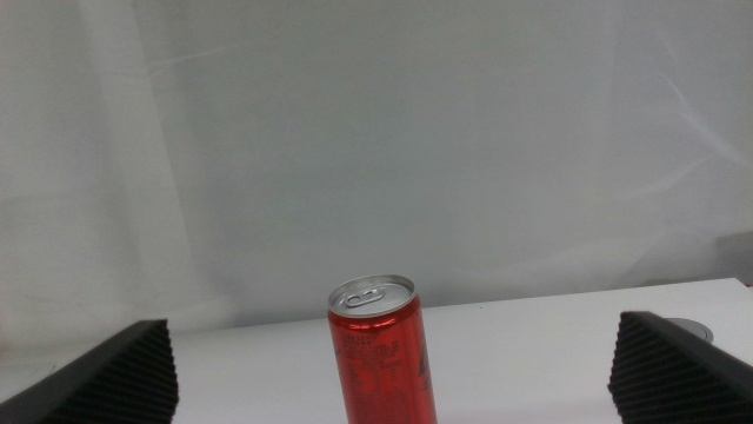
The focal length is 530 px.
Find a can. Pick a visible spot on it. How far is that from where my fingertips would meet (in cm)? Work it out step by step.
Where the fingertips would meet: at (401, 358), depth ≈ 11.9 cm
Can: at (374, 302), depth ≈ 30.5 cm
Forward = object depth - fingertip depth = 30.5 - 11.9 = 18.6 cm
Right of the fingertips ≈ -0.4 cm
Down from the fingertips ≈ 1.8 cm
Distance = √(forward² + right² + down²) = √(18.6² + (-0.4)² + 1.8²) = 18.7 cm
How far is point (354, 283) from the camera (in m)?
0.332
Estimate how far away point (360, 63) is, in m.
0.542
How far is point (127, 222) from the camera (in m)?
0.608
